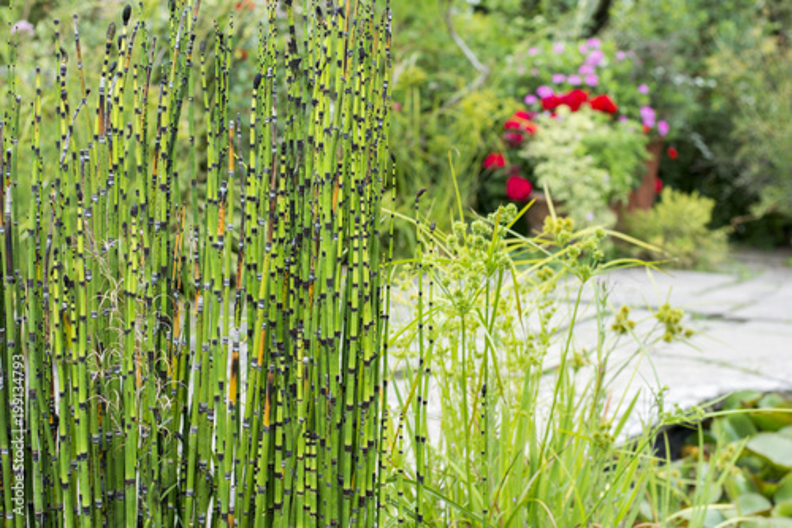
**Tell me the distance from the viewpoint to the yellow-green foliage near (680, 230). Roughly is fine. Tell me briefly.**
The camera sees the yellow-green foliage near (680, 230) at a depth of 457 cm.

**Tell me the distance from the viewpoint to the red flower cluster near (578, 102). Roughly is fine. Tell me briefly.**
The camera sees the red flower cluster near (578, 102) at a depth of 450 cm.

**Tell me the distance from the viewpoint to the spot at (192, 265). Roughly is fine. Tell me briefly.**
The camera sees the spot at (192, 265) at a depth of 214 cm.

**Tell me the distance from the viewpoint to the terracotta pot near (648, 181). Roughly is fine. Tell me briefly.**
The camera sees the terracotta pot near (648, 181) at a depth of 489 cm.

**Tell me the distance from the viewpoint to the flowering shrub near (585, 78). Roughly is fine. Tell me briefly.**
The camera sees the flowering shrub near (585, 78) at a depth of 466 cm.

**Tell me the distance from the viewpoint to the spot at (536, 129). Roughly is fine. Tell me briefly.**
The camera sees the spot at (536, 129) at a depth of 440 cm.

